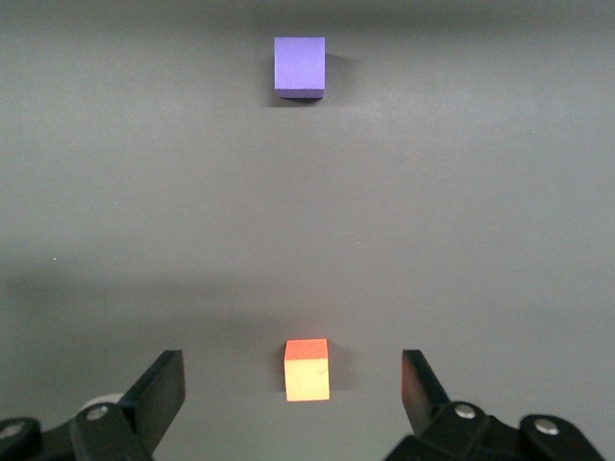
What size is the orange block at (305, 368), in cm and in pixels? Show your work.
Actual size: about 8.3 cm
Opposite edges: (305, 340), (307, 401)
Size in pixels = sqrt((307 - 305)^2 + (401 - 340)^2) = 61 px
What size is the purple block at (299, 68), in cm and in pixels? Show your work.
Actual size: about 5.9 cm
Opposite edges: (275, 68), (324, 68)
Size in pixels = 324 - 275 = 49 px
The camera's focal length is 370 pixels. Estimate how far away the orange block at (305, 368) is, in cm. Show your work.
Depth = focal length * actual size / size in pixels = 370 * 8.3 / 61 = 50.3 cm
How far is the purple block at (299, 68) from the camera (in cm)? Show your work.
Depth = focal length * actual size / size in pixels = 370 * 5.9 / 49 = 44.6 cm
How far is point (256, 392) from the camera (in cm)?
58.3
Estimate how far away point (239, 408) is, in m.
0.588
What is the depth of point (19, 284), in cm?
55.8
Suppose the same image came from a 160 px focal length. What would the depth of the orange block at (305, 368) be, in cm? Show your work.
Depth = focal length * actual size / size in pixels = 160 * 8.3 / 61 = 21.8 cm
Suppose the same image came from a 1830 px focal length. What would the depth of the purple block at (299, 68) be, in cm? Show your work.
Depth = focal length * actual size / size in pixels = 1830 * 5.9 / 49 = 220.3 cm
